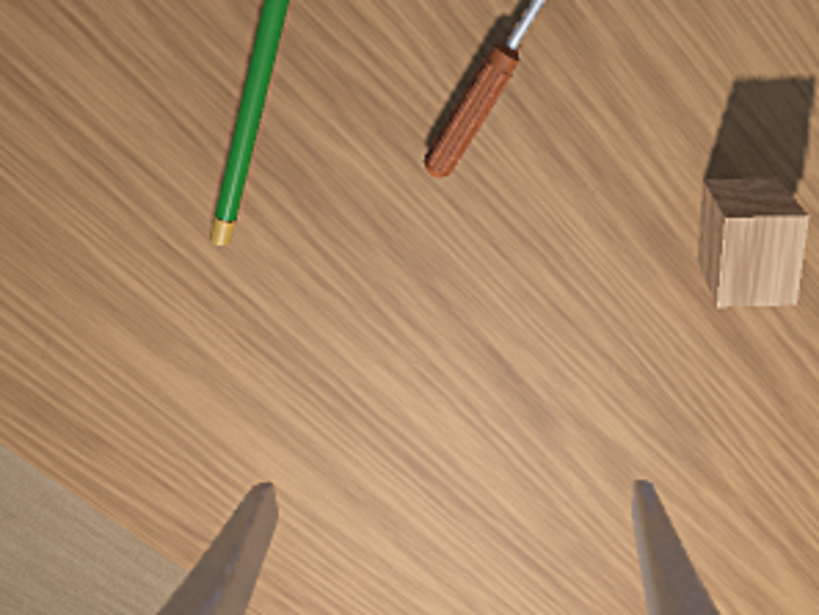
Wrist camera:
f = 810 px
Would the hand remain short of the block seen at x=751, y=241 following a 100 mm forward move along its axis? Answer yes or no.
yes
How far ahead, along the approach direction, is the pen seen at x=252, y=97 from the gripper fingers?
266 mm
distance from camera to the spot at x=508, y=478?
468 mm
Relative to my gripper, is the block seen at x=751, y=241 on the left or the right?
right
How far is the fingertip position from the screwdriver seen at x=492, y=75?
262 mm
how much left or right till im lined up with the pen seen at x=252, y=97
left 109 mm
